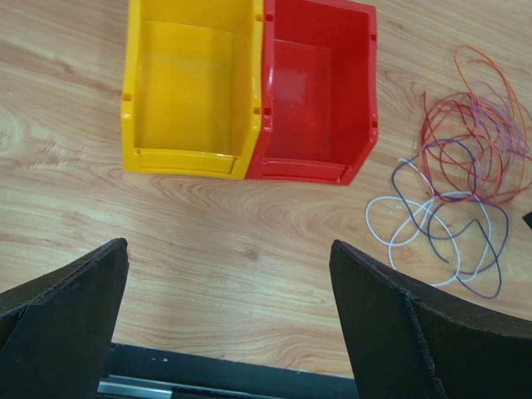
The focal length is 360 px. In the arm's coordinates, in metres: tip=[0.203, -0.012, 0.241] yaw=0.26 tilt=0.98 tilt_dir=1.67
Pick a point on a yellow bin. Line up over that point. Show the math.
Yellow bin: pixel (192, 108)
Where the gripper would land: (177, 239)
Offset right in the image ≈ 0.012 m
Offset up in the image ≈ 0.140 m
Image right, in the arm's axes = (cos(yaw), sin(yaw)) = (cos(0.26), sin(0.26)) = (0.966, 0.257)
Image up, in the arm's axes = (-sin(yaw), cos(yaw)) = (-0.257, 0.966)
Move = offset right * image right + offset up * image up = 0.012 * (0.966, 0.257) + 0.140 * (-0.257, 0.966) = (-0.024, 0.138) m
Goal = tip + move = (0.203, -0.012) + (-0.024, 0.138) = (0.179, 0.126) m
Length of the move = sqrt((-0.024)^2 + 0.138^2) = 0.140 m
Lined up before the move (within 0.02 m)? 0.140 >= 0.02, so no
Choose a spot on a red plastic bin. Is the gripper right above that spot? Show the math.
Red plastic bin: pixel (317, 137)
Where the gripper would land: (177, 239)
Offset right in the image ≈ 0.160 m
Offset up in the image ≈ 0.119 m
Image right, in the arm's axes = (cos(yaw), sin(yaw)) = (cos(0.26), sin(0.26)) = (0.966, 0.257)
Image up, in the arm's axes = (-sin(yaw), cos(yaw)) = (-0.257, 0.966)
Move = offset right * image right + offset up * image up = 0.160 * (0.966, 0.257) + 0.119 * (-0.257, 0.966) = (0.124, 0.156) m
Goal = tip + move = (0.203, -0.012) + (0.124, 0.156) = (0.327, 0.144) m
Length of the move = sqrt(0.124^2 + 0.156^2) = 0.199 m
Lined up (within 0.02 m)? 0.199 >= 0.02, so no
